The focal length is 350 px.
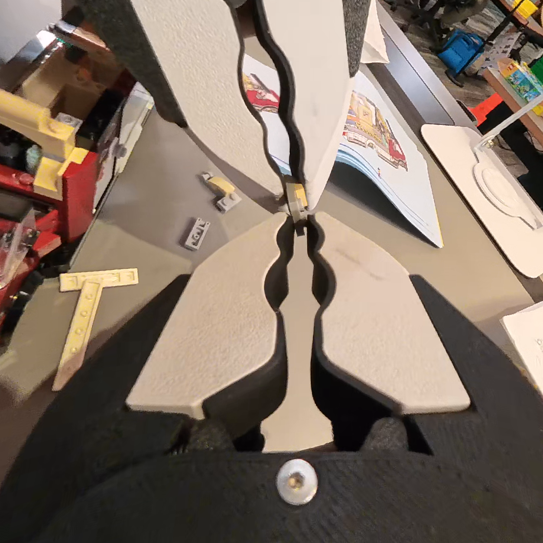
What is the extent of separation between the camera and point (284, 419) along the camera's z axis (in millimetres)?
189

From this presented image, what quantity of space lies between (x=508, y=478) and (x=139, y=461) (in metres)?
0.058

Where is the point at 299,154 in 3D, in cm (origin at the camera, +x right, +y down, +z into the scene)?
(1.2, -4.6, 12.9)

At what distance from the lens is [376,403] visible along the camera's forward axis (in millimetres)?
66

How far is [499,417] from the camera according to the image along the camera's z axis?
0.061 metres

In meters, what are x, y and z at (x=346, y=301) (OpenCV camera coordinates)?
(0.019, 0.007, 0.086)

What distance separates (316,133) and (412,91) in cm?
43.9

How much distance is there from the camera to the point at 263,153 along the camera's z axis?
126 millimetres

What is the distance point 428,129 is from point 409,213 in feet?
0.667

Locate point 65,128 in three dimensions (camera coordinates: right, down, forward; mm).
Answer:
(-74, -53, 131)

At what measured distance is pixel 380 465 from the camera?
0.174 ft

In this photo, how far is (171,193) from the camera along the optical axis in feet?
0.725

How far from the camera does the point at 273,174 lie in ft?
0.428

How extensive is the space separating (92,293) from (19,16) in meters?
0.206

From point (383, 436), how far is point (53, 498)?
0.051m

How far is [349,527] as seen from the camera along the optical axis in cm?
4.8

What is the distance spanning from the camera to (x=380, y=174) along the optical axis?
10.59 inches
